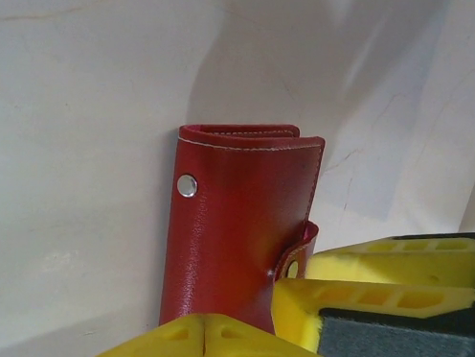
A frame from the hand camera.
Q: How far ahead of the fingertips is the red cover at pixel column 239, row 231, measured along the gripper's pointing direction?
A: Around 3.4 centimeters to go.
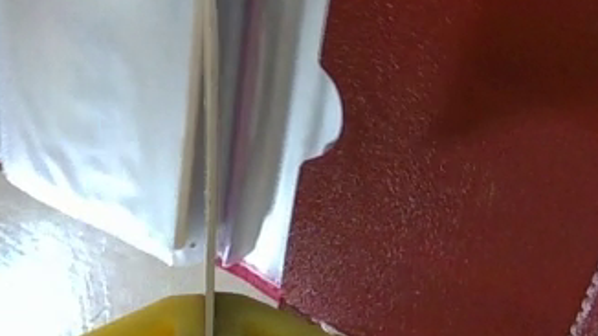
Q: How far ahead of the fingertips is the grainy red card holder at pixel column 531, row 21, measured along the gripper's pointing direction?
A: Around 3.5 centimeters to go.
